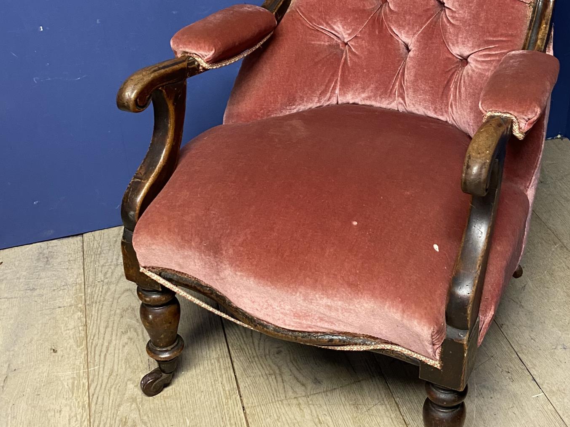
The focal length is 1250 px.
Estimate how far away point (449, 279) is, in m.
1.638
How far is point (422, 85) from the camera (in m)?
2.031
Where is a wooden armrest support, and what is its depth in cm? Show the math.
Position in the image: (472, 253)
Opposite edges: (449, 386), (495, 116)
Apparent size = sqrt((495 - 449)^2 + (386 - 116)^2) = 274 px
Real size: about 35.5 cm
Distance from the camera = focal length * real size / apparent size = 1250 * 35.5 / 274 = 162.0 cm
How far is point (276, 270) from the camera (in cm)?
167.8
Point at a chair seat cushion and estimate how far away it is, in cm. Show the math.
Position in the image: (330, 221)
Opposite edges: (149, 205), (520, 240)
Apparent size = sqrt((520 - 149)^2 + (240 - 205)^2) = 373 px
Real size: about 51.5 cm
Distance from the camera = focal length * real size / apparent size = 1250 * 51.5 / 373 = 172.6 cm
